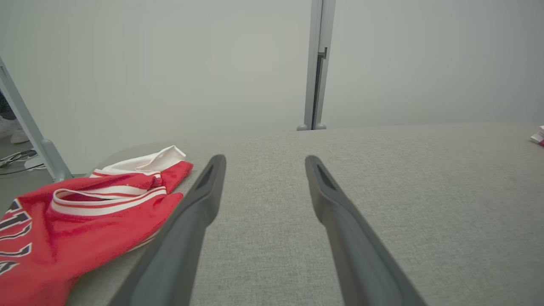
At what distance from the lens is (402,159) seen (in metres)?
0.332

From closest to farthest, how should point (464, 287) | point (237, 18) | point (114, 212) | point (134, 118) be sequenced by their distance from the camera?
point (464, 287)
point (114, 212)
point (237, 18)
point (134, 118)

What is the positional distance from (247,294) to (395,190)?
218 millimetres

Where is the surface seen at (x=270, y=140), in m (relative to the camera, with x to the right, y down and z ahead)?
(-0.002, -0.014, 0.422)

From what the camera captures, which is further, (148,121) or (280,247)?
(148,121)

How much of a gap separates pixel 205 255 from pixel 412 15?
2.657 feet

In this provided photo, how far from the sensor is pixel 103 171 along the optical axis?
265 millimetres

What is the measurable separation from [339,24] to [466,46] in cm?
44.7

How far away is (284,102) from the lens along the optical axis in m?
0.726

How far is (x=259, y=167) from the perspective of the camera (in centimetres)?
33.1

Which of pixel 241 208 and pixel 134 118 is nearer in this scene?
pixel 241 208

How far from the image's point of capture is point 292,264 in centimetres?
19.6

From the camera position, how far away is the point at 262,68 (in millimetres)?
664

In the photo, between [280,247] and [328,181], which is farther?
[280,247]

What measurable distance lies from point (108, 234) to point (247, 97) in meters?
0.575

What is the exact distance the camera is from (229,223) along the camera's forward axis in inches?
9.37

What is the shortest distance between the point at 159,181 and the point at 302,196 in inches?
7.85

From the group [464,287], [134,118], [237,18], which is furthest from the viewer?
[134,118]

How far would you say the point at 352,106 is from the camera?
2.457 ft

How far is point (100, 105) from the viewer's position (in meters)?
0.691

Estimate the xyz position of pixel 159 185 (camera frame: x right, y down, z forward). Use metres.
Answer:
(-0.155, 0.054, 0.288)

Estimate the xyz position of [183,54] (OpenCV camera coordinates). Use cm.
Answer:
(-26.7, -28.4, 63.0)

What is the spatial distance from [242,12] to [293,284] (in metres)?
0.654
